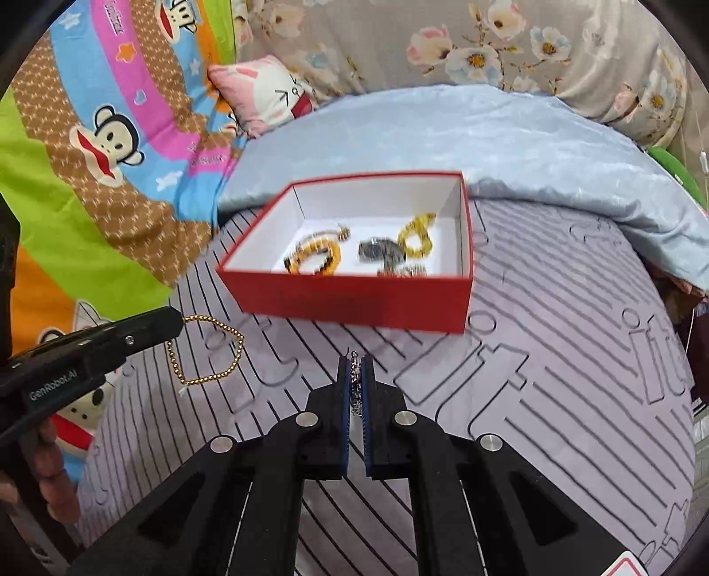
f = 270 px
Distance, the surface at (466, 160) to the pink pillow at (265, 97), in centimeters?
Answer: roughly 76.2 cm
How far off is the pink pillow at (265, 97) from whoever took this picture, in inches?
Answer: Depth: 28.3 in.
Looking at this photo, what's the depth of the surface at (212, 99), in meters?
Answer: Roughly 0.636 m.
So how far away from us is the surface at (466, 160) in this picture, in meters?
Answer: 0.360 m.
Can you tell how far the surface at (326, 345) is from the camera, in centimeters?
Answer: Estimated at 23.8 cm.
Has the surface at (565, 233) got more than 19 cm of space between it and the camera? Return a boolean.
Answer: true
